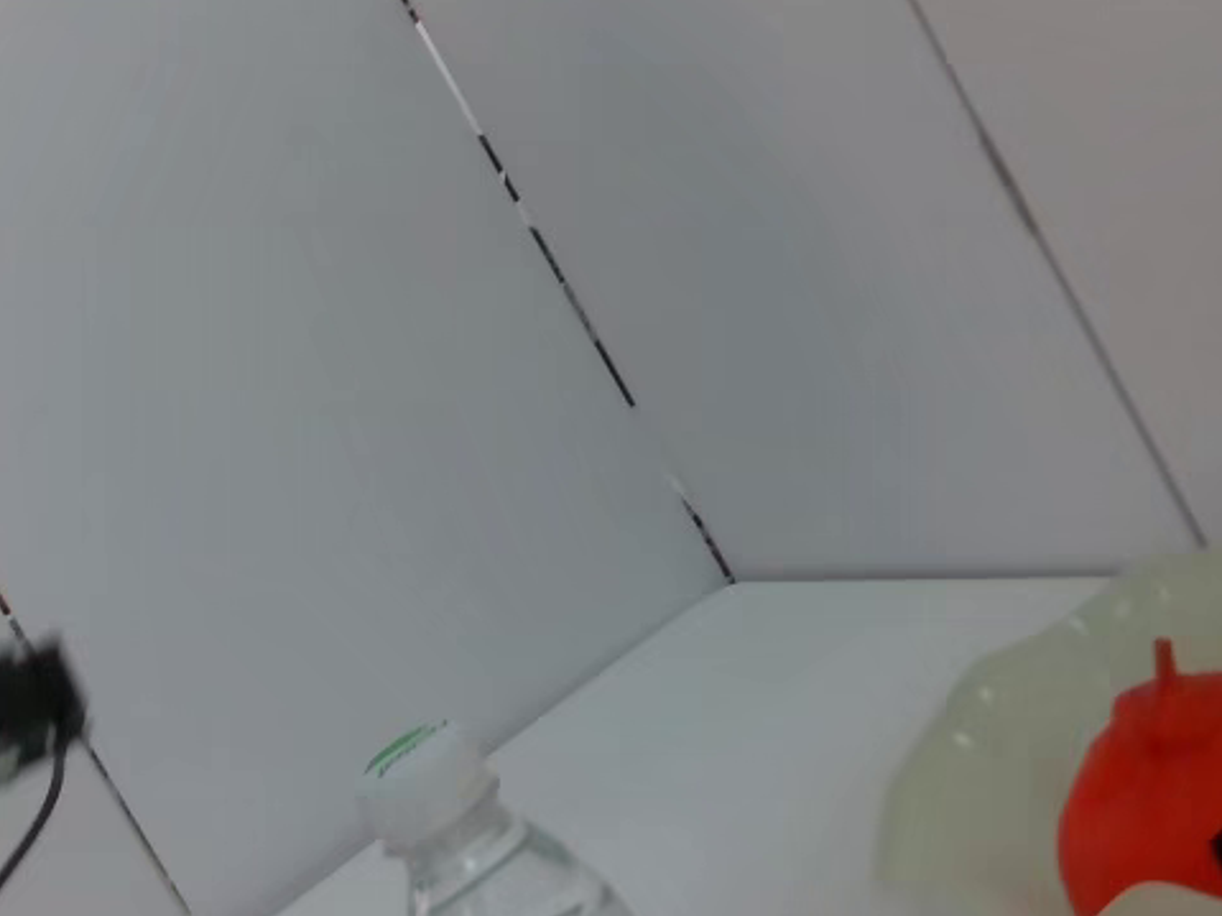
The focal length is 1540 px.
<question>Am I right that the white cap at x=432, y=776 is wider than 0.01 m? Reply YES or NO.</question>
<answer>YES</answer>
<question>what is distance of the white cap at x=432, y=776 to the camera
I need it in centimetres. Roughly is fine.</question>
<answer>37</answer>
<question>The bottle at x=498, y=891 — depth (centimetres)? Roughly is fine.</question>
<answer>38</answer>
